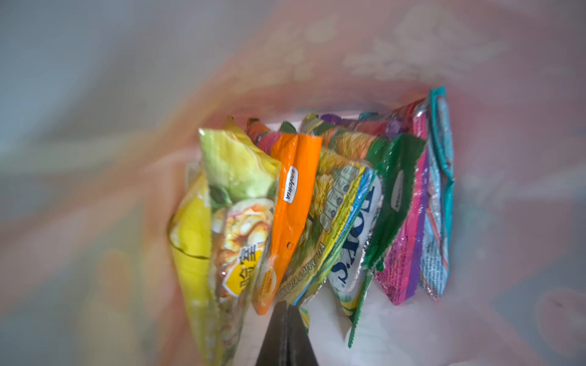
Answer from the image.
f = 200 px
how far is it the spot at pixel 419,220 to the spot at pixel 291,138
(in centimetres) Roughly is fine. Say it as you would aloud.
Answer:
eleven centimetres
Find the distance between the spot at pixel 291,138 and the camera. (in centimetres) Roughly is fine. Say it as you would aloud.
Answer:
thirteen centimetres
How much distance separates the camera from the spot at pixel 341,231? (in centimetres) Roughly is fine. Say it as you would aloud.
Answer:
thirteen centimetres
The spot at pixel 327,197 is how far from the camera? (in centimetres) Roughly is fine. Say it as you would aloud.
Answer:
fourteen centimetres
